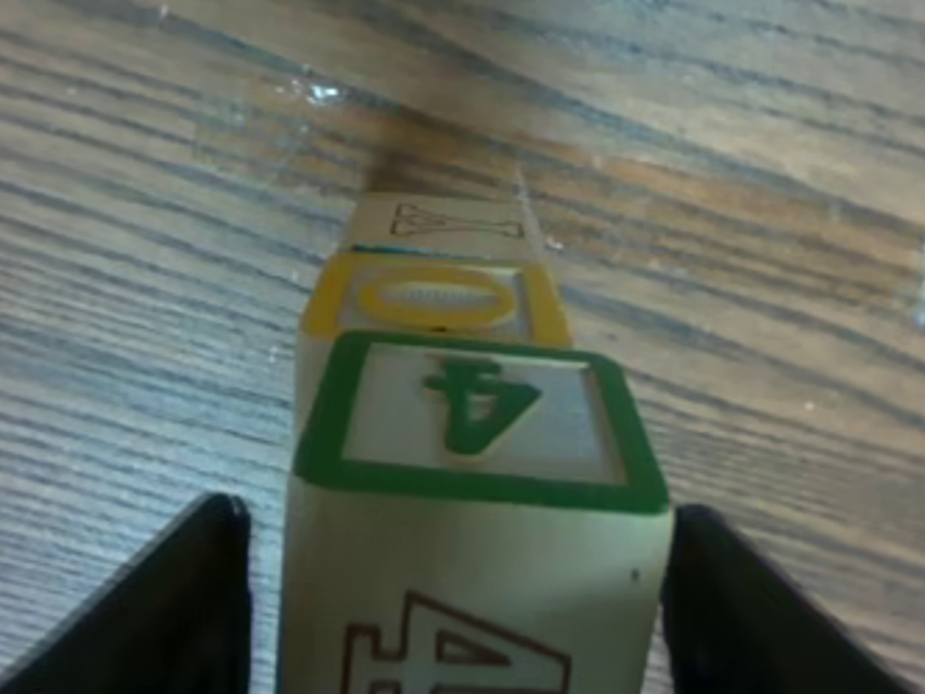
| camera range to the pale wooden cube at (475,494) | 7 centimetres |
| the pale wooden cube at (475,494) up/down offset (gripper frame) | up 2 centimetres |
